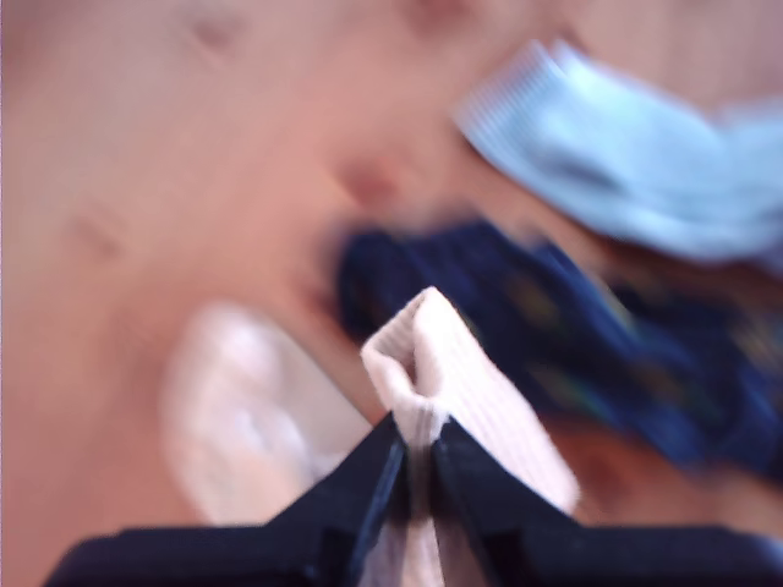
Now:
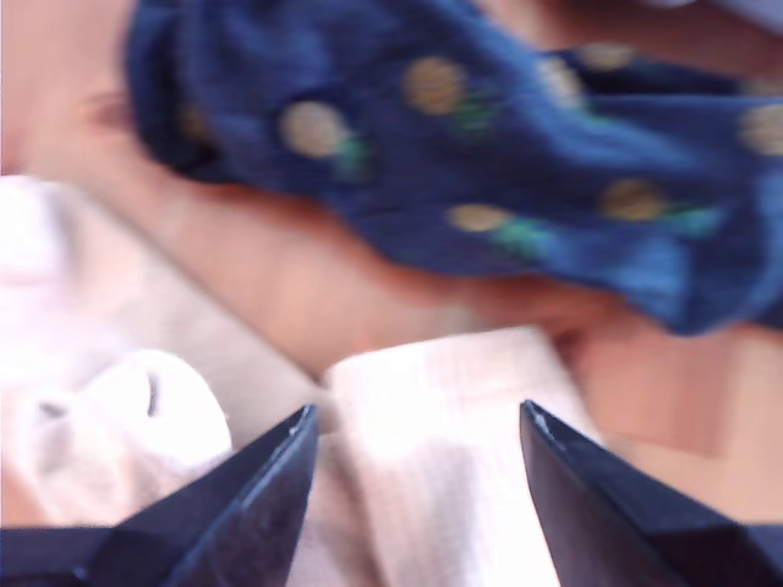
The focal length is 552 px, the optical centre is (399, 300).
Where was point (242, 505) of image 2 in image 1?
on the gripper
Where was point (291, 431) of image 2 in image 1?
on the gripper
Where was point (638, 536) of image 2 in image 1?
on the gripper
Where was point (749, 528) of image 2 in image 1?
on the gripper
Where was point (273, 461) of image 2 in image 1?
on the gripper
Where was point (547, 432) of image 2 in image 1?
on the gripper
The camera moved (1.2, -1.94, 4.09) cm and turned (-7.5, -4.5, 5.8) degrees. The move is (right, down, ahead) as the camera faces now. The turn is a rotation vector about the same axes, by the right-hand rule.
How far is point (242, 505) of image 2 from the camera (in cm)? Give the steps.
In image 1: it moves with the camera, so can't triangulate
Depth by eye ≈ 8.9 cm
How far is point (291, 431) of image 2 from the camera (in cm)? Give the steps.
In image 1: it moves with the camera, so can't triangulate
Depth by eye ≈ 11.5 cm
